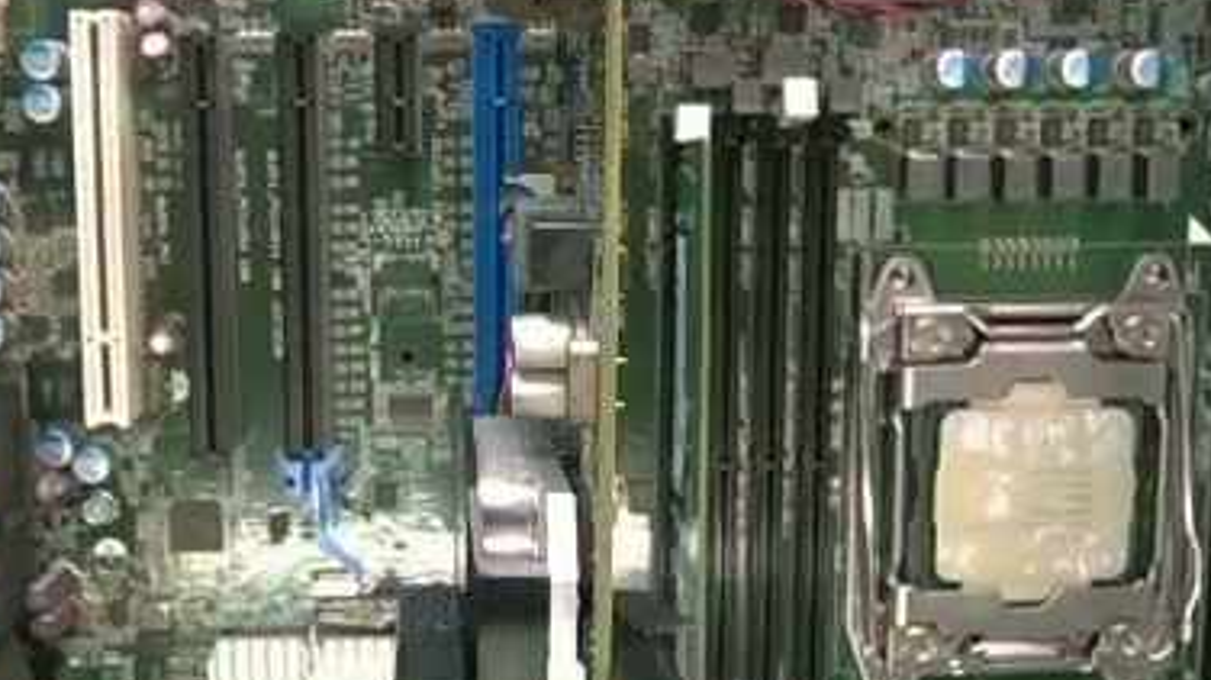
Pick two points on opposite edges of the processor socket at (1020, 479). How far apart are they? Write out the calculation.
True size ≈ 8.3 cm
Edge pixels: (1016, 304), (1026, 671)
Size in the image = √((1026 − 1016)² + (671 − 304)²) = 367 px
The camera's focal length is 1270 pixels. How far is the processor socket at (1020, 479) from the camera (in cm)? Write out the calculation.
Depth = focal length × true size / size in the image = 1270 × 8.3 / 367 = 28.7 cm
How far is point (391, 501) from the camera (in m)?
0.279
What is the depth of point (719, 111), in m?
0.270
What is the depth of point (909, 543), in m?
0.279
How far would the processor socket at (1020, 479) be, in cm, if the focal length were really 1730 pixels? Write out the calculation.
Depth = focal length × true size / size in the image = 1730 × 8.3 / 367 = 39.1 cm
